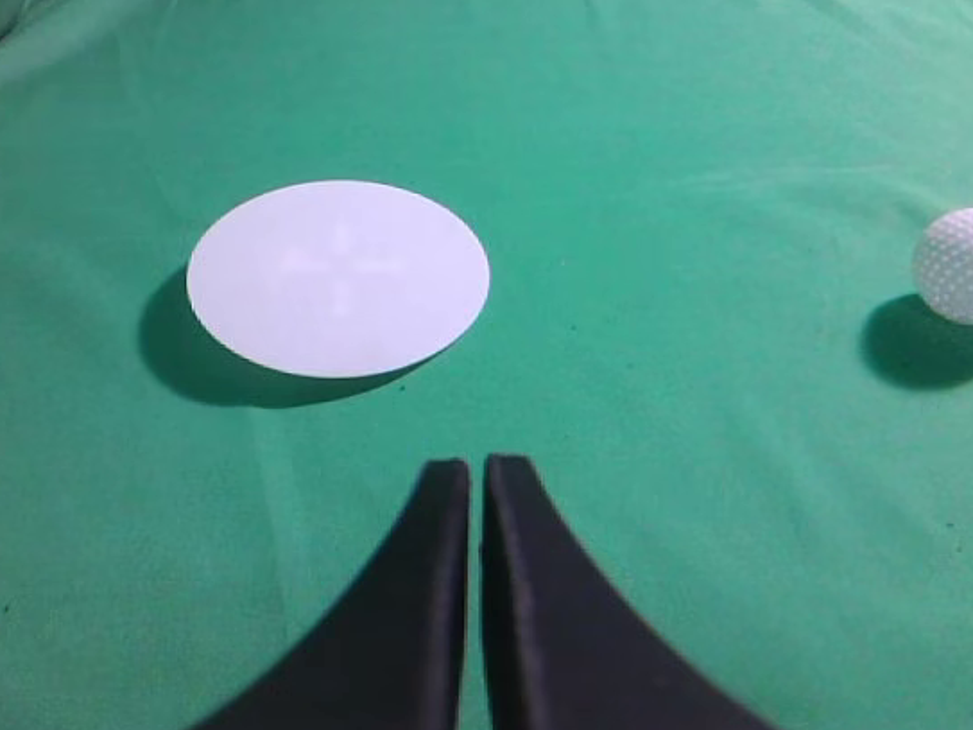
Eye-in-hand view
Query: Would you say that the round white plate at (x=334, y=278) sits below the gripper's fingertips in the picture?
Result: No
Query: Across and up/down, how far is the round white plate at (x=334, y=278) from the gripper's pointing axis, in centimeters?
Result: 5.6 left, 4.8 down
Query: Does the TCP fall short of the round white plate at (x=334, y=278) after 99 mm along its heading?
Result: Yes
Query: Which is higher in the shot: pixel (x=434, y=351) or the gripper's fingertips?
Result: Pixel (x=434, y=351)
